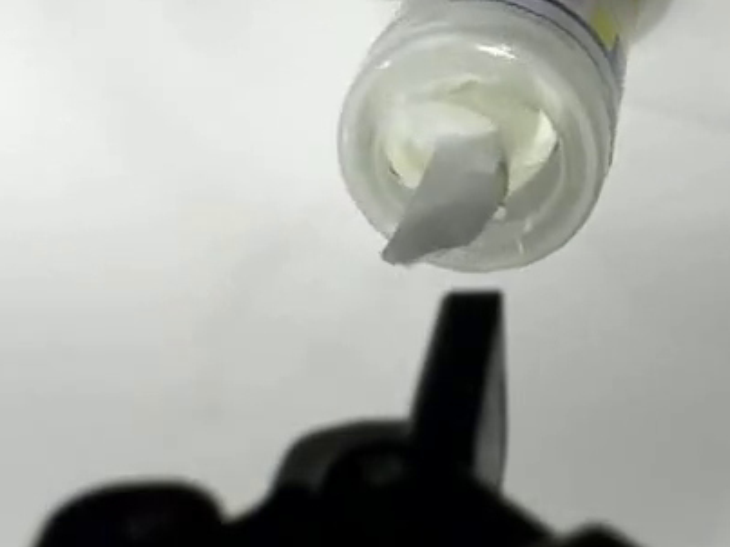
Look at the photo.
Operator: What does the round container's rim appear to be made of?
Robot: It appears to be made of translucent plastic.
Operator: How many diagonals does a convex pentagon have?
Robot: A convex pentagon has five diagonals.
Operator: How far are pixel (640,285) and the table @ (145,82) from each other? Roughly is fine.
Robot: 310 mm.
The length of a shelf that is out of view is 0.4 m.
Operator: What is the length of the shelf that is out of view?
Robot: The shelf is 0.4 m long.
Operator: Need the closer of pixel (448,104) and the table @ (145,82) to the camera.
Robot: Pixel (448,104).
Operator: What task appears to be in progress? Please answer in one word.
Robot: Pulling
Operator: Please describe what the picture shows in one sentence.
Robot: A dark gripper is positioned near a translucent round container with a pale piece of material protruding from its opening, against a plain whitish surface.
